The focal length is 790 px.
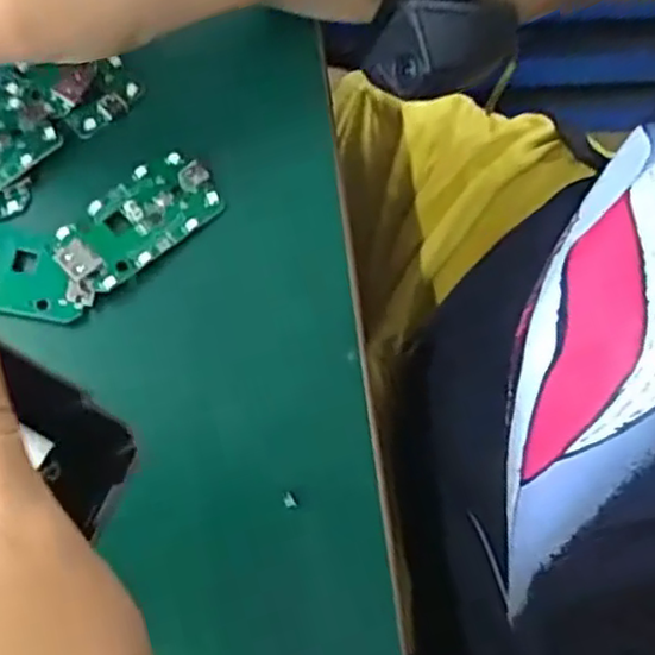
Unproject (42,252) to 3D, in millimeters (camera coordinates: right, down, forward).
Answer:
(-102, -26, 277)

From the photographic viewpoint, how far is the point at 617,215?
261mm

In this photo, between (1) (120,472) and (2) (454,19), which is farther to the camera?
(2) (454,19)

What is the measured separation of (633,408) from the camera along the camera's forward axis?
232 millimetres

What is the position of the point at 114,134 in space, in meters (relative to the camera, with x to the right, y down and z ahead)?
(-0.081, -0.073, 0.300)

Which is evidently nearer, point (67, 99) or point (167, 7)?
point (167, 7)

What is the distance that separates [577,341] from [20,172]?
20.0 cm

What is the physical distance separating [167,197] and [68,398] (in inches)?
4.99

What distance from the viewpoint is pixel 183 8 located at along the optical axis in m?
0.254

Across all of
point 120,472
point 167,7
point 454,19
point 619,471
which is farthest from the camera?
point 454,19

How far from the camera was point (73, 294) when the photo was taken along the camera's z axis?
0.273 m

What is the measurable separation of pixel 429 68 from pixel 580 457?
0.497 ft

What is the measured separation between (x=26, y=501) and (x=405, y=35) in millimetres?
228

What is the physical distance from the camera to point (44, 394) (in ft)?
0.597

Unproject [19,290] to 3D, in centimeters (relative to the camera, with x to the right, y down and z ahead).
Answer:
(-10.8, -1.3, 27.1)

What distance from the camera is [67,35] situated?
24.0cm

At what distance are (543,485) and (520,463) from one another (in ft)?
0.051

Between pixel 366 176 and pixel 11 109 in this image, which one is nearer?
pixel 11 109

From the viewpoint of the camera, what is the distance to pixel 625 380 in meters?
0.239

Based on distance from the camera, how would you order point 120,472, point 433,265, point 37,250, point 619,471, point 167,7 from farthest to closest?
point 433,265, point 37,250, point 167,7, point 619,471, point 120,472

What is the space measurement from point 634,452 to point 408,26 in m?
0.172

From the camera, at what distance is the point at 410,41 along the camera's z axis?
29.9 centimetres

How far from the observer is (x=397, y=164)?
46.9cm
